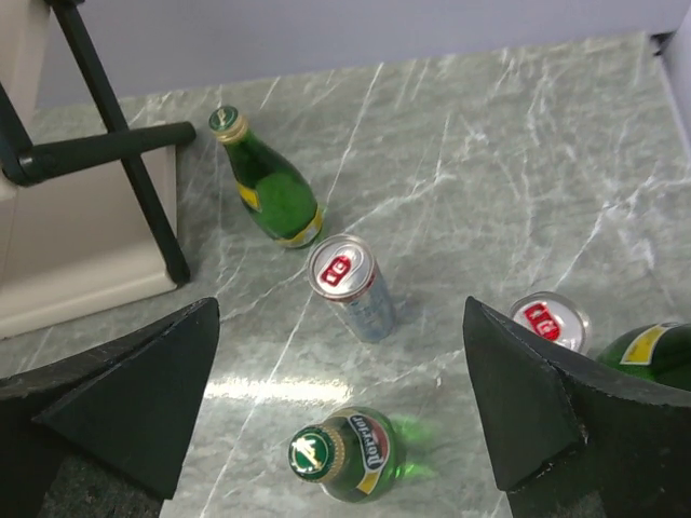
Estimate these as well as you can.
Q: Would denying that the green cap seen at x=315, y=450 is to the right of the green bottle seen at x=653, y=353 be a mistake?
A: no
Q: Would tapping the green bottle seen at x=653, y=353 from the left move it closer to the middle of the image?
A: no
